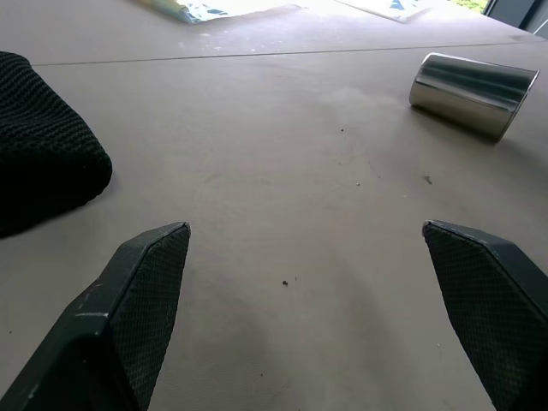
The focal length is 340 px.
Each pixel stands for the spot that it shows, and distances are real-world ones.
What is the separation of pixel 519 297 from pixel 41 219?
0.542 ft

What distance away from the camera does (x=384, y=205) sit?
0.607ft

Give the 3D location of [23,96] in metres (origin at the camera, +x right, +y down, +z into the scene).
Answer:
(-0.124, -0.055, 0.166)

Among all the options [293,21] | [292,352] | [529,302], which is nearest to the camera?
[529,302]

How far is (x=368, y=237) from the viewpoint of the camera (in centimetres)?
16.5

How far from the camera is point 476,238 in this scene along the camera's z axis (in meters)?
0.079

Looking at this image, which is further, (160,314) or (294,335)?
(294,335)

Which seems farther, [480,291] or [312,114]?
[312,114]

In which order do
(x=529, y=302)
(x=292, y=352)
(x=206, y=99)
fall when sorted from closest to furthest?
(x=529, y=302) < (x=292, y=352) < (x=206, y=99)

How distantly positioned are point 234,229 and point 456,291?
0.319 ft

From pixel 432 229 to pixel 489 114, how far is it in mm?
200

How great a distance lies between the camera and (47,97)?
0.173 m

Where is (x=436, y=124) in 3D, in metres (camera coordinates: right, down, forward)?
(0.129, -0.066, 0.271)

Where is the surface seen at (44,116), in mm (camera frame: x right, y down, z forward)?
(-110, -44, 161)

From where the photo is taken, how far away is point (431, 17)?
1.819 ft

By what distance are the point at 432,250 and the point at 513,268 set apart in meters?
0.032

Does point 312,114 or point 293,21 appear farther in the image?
point 293,21

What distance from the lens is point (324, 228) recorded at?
0.545 feet

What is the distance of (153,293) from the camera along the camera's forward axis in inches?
2.91

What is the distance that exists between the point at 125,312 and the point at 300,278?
0.296 ft

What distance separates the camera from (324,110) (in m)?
0.259

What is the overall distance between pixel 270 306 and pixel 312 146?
12.0 cm

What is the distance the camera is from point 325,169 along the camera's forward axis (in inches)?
7.97
